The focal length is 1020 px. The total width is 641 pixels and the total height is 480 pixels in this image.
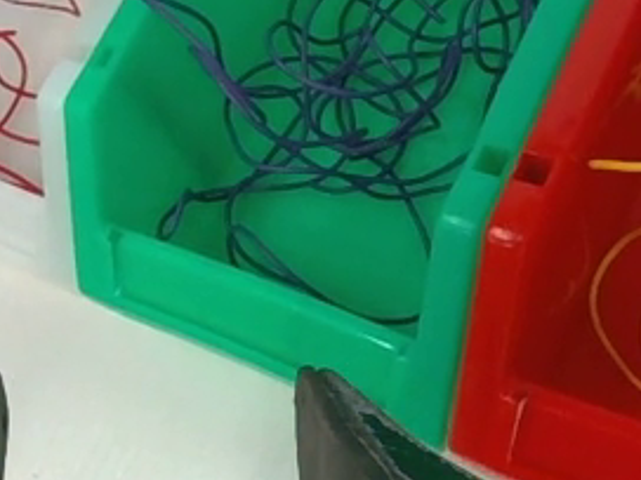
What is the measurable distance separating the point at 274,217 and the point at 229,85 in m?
0.04

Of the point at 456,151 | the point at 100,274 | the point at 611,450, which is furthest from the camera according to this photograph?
the point at 456,151

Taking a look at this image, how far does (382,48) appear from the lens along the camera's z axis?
341 mm

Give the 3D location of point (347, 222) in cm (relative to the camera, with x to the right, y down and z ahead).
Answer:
(0.7, -0.5, 32.0)

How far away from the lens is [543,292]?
0.24m

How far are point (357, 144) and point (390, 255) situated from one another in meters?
0.04

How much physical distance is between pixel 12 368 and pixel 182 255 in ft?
0.31

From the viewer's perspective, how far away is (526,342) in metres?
0.25

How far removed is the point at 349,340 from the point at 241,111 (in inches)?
3.85

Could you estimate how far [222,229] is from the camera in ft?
1.08

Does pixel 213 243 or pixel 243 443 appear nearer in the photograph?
pixel 243 443

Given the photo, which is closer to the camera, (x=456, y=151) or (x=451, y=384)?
(x=451, y=384)

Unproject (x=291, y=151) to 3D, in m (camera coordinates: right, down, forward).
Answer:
(-0.011, -0.028, 0.333)

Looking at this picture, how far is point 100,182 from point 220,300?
0.05 metres

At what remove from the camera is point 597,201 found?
0.26 metres

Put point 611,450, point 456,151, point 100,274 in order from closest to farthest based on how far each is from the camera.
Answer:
point 611,450
point 100,274
point 456,151

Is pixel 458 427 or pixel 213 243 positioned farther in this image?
pixel 213 243

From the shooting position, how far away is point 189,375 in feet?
1.05

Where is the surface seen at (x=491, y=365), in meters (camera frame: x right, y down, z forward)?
(0.038, 0.029, 0.241)

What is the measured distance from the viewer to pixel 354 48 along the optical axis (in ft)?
1.13

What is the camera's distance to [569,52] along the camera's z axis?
0.24m

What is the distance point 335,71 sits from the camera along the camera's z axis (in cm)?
33.5

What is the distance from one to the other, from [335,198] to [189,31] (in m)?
0.07
